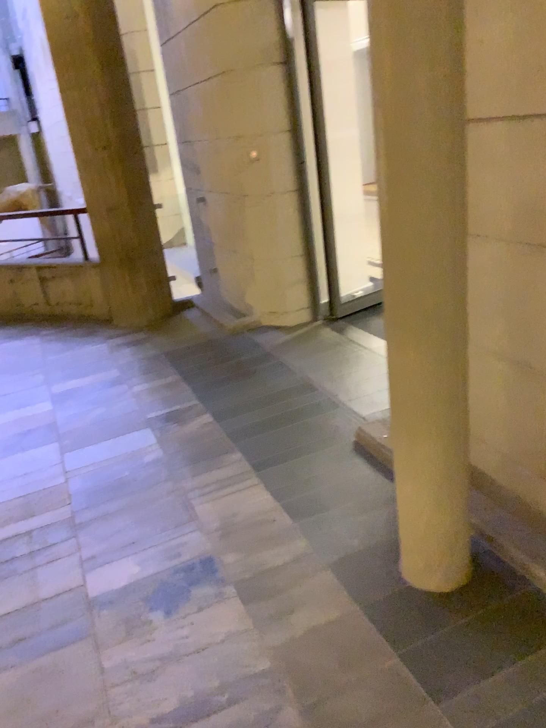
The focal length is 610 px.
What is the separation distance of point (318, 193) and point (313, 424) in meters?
1.87

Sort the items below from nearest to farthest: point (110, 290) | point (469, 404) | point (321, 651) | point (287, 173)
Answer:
point (321, 651) → point (469, 404) → point (287, 173) → point (110, 290)

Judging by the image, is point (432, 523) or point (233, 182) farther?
point (233, 182)

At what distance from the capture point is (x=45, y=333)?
491 centimetres

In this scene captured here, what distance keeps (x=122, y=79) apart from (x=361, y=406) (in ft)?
9.99

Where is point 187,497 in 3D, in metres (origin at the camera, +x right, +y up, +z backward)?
(-0.35, -0.59, -2.51)

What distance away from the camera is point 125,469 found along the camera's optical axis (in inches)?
110

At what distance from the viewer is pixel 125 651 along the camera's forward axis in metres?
1.79

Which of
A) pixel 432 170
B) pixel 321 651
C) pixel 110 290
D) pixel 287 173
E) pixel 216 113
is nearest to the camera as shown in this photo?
pixel 432 170

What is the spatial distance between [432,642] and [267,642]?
18.3 inches

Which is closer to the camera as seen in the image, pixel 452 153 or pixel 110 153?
pixel 452 153

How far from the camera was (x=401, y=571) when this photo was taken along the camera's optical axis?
189 cm

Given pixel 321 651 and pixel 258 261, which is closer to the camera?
pixel 321 651

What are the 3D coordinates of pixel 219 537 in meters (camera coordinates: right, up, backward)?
(-0.19, -0.67, -2.23)

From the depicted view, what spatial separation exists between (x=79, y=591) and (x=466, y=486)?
56.5 inches

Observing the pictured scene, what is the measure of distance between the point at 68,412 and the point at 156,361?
0.77 metres

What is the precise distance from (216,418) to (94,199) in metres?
2.35

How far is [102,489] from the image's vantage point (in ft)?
8.71

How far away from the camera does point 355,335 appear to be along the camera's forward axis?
4035mm

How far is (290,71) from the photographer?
3875 millimetres

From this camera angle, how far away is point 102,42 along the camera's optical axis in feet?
14.0

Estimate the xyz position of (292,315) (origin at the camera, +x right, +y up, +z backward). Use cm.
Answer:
(15, 29, -438)

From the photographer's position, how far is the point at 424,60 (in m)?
1.34
